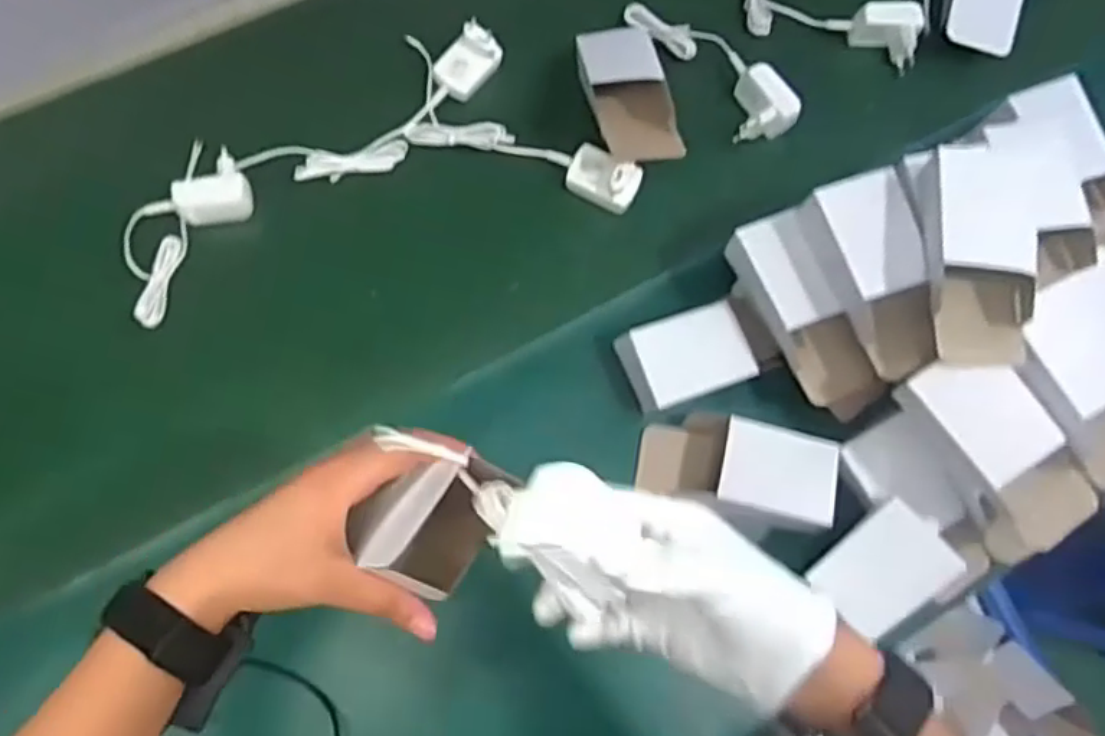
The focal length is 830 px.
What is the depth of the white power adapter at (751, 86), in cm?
77.7
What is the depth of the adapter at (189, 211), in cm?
69.2
